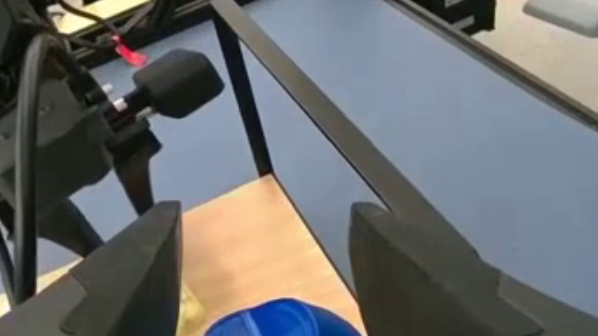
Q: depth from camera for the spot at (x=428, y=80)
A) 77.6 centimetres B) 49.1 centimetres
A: B
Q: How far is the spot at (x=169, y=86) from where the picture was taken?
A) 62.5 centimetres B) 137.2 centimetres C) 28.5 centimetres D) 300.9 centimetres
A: C
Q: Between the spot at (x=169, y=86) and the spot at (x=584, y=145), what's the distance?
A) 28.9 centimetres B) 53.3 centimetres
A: A
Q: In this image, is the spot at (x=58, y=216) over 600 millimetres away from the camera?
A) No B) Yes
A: A
